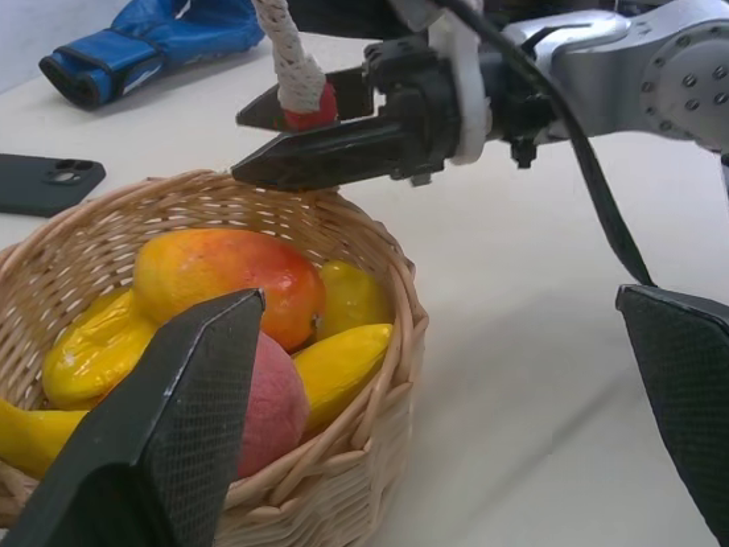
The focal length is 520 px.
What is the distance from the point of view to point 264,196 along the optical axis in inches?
11.44

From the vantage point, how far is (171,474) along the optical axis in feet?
0.204

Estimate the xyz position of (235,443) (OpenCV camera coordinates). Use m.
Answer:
(-0.021, 0.028, 0.085)

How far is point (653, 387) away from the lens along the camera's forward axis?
0.090 meters

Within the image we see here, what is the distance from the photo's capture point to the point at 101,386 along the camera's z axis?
8.93 inches

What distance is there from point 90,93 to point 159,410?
621 mm

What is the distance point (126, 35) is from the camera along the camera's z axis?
61.4cm

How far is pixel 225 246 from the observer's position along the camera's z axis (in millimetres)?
245

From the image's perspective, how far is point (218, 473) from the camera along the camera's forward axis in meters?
0.077

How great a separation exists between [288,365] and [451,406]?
11.6 cm

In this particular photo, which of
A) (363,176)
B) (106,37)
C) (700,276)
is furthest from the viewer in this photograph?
(106,37)

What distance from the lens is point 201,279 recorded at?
0.235 meters

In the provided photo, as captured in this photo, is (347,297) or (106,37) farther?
(106,37)

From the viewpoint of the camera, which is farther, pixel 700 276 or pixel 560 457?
pixel 700 276

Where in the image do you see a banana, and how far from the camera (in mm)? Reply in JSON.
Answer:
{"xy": [13, 428], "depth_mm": 147}

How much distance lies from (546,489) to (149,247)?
0.725ft

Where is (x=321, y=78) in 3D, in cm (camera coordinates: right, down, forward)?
(-1.9, -8.6, 22.9)

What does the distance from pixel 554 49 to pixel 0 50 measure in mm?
634
